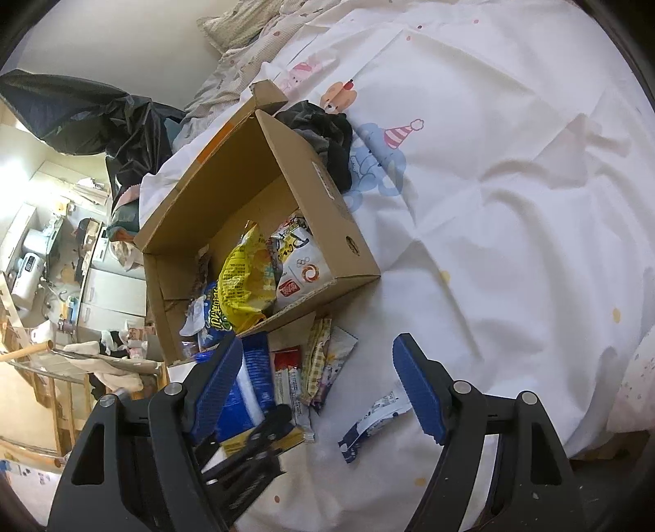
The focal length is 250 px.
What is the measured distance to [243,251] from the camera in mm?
228

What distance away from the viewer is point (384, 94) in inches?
10.27

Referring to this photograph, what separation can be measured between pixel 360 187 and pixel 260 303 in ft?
0.545

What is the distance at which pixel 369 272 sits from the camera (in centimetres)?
20.6

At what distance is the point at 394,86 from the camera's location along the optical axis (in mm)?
248

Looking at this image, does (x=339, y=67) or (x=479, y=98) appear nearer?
(x=479, y=98)

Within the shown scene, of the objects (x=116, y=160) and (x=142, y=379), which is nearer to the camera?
(x=116, y=160)

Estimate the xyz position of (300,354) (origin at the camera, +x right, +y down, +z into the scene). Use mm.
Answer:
(-18, 85, 252)

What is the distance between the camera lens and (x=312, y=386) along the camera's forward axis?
21.2 centimetres

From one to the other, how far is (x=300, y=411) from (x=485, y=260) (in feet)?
0.718

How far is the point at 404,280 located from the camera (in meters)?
0.209

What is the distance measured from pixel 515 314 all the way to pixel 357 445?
16.5 cm

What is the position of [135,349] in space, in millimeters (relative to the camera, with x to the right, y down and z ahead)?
(-1680, 709, 1802)

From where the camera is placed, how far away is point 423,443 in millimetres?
152

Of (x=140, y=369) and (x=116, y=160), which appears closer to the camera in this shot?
(x=116, y=160)

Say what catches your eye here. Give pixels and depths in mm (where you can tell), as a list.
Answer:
- dark plastic bag [102,119]
- checked wafer pack [317,360]: 220 mm
- black garment [328,135]: 290 mm
- white printed sheet [512,205]: 153 mm
- small blue-white sachet [373,418]: 171 mm
- red-and-white packet [286,373]: 249 mm

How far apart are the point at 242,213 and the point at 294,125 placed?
146mm

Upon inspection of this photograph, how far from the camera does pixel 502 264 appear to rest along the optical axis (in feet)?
0.498
